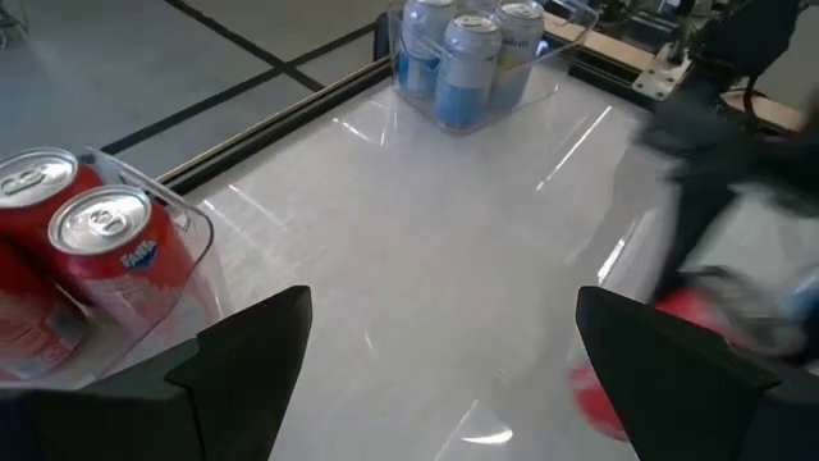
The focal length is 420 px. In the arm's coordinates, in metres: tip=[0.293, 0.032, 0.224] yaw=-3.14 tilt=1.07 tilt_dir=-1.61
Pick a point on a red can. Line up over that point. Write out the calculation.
Red can: pixel (44, 177)
Going straight down, the gripper lands: below the image
Error right in the image ≈ -0.244 m
Error up in the image ≈ 0.145 m
Image right, in the arm's axes = (cos(yaw), sin(yaw)) = (cos(-3.14), sin(-3.14)) = (-1.000, -0.002)
Image up, in the arm's axes = (-sin(yaw), cos(yaw)) = (0.002, -1.000)
Move = error right * image right + error up * image up = -0.244 * (-1.000, -0.002) + 0.145 * (0.002, -1.000) = (0.244, -0.145) m
New position = tip + move = (0.293, 0.032) + (0.244, -0.145) = (0.537, -0.113) m
Length of the move = sqrt(0.244^2 + (-0.145)^2) = 0.284 m
Lined up to begin with (within 0.02 m)? 0.284 >= 0.02, so no
